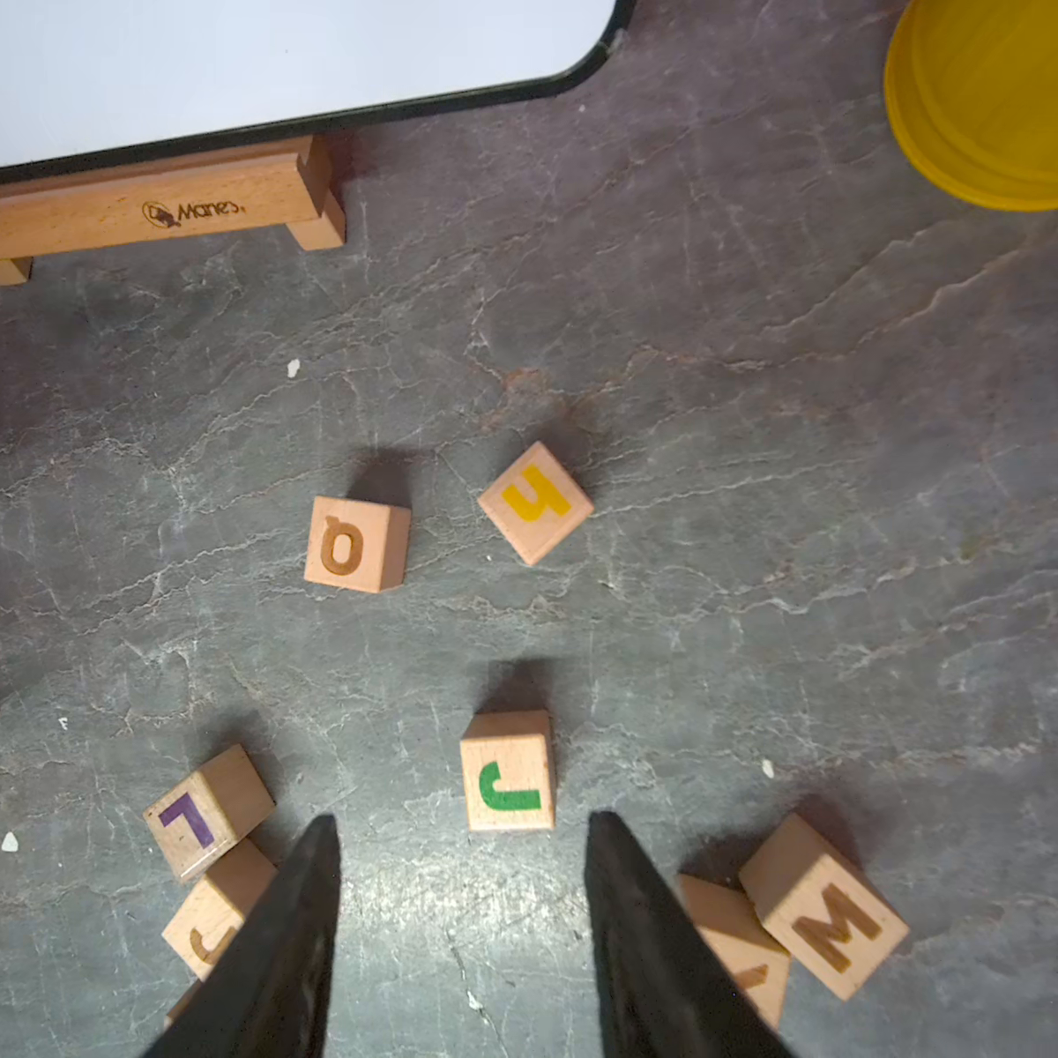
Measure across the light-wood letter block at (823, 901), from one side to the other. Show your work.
Physical size ≈ 3.1 cm
Edge pixels: (784, 944), (855, 868)
Apparent size = √((855 − 784)² + (944 − 868)²) = 104 px
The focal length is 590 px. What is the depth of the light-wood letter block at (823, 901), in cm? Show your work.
Distance = focal length × physical size / apparent size = 590 × 3.1 / 104 = 17.6 cm
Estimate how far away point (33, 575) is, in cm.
27.5
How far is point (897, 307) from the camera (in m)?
0.209
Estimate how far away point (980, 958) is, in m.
0.199
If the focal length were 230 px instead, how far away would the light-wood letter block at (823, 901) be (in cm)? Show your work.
Distance = focal length × physical size / apparent size = 230 × 3.1 / 104 = 6.9 cm
